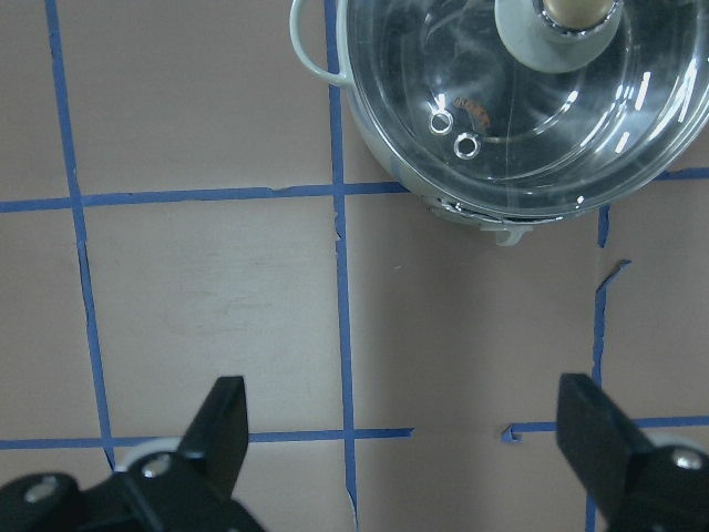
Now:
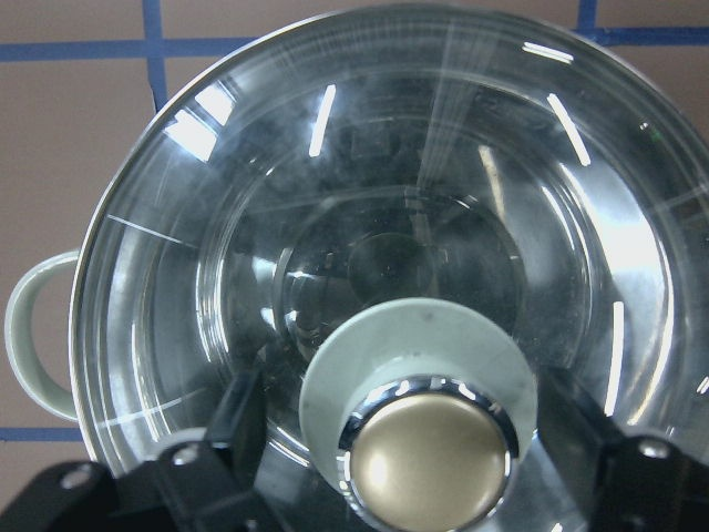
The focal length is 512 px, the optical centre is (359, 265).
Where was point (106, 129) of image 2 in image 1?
out of view
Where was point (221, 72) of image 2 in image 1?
out of view
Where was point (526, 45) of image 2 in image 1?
out of view
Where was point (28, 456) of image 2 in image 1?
[233, 216]
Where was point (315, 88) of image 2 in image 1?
out of view
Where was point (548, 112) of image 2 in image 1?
out of view
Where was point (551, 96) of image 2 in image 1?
out of view
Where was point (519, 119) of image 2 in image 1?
out of view
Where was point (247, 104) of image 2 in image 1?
out of view
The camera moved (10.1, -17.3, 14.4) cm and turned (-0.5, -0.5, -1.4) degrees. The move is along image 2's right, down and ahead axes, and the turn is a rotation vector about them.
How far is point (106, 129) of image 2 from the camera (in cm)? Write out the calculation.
Same point in image 1: out of view, so can't triangulate
Depth by eye ≈ 30.1 cm
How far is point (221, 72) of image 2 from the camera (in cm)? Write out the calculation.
Same point in image 1: out of view, so can't triangulate
Depth by eye ≈ 16.9 cm
